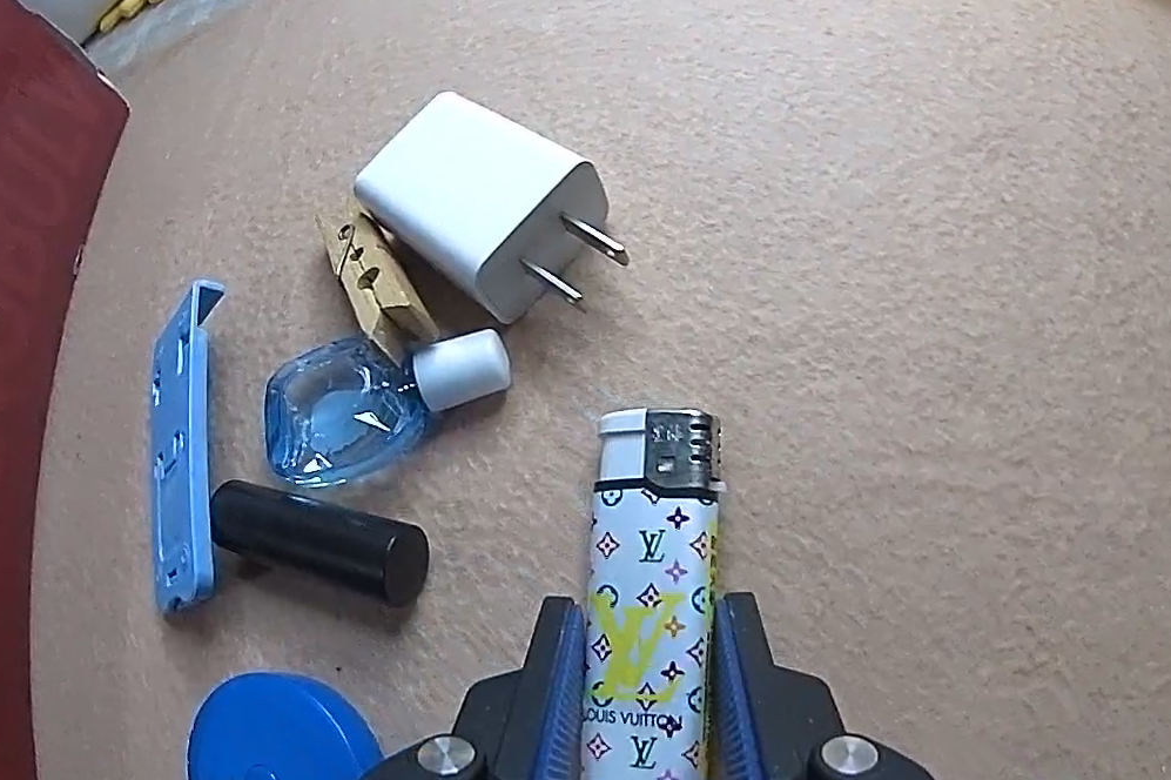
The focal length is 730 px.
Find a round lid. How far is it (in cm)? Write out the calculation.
Position in the image: (456, 370)
Endpoints: (416, 384), (506, 354)
Size in the image = sqrt((506 - 416)**2 + (384 - 354)**2) = 95 px
True size ~ 1.9 cm
Distance from the camera = focal length * true size / size in the image = 730 * 1.9 / 95 = 14.6 cm
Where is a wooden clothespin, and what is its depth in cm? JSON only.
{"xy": [384, 301], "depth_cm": 13.1}
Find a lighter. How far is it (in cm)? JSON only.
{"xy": [658, 492], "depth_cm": 12.3}
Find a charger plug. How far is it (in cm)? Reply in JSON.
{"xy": [482, 195], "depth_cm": 13.5}
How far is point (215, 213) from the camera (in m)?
0.179
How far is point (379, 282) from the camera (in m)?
0.134
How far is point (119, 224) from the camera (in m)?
0.188
